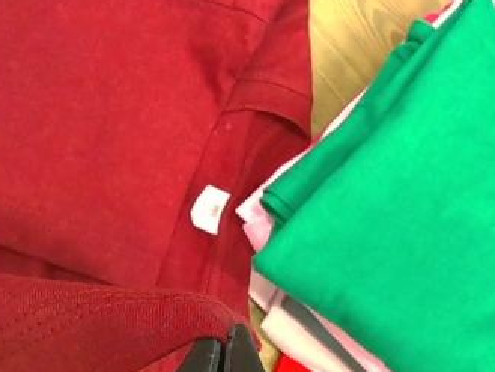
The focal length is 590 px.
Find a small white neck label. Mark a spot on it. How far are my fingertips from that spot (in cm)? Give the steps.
Where the fingertips would meet: at (225, 337), depth ≈ 14.9 cm
Small white neck label: at (209, 204), depth ≈ 34.5 cm
Ahead = object depth − fingertip depth = 34.5 − 14.9 = 19.6 cm
Right of the fingertips ≈ -1.7 cm
Down from the fingertips ≈ -5.2 cm
Distance = √(ahead² + right² + down²) = √(19.6² + (-1.7)² + (-5.2)²) = 20.3 cm
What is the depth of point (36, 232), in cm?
30.9
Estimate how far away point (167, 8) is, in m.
0.33
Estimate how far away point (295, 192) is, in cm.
31.2
